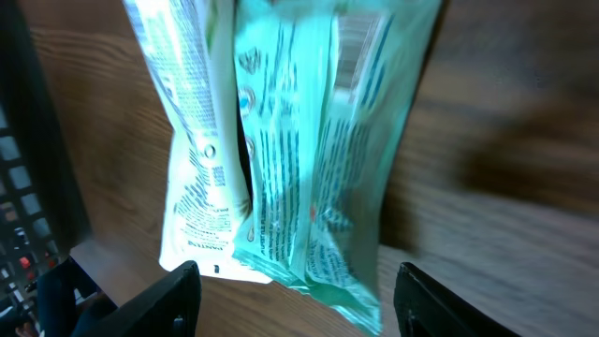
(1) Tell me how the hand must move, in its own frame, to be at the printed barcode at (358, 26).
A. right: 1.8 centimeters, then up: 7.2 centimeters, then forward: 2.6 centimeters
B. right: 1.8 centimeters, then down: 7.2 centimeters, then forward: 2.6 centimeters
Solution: A. right: 1.8 centimeters, then up: 7.2 centimeters, then forward: 2.6 centimeters
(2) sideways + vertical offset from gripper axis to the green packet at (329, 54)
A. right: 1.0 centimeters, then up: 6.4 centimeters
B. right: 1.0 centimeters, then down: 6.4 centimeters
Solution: A. right: 1.0 centimeters, then up: 6.4 centimeters
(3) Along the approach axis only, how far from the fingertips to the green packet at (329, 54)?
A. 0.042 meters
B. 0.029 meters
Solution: B. 0.029 meters
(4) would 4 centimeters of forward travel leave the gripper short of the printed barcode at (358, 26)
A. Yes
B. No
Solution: B. No
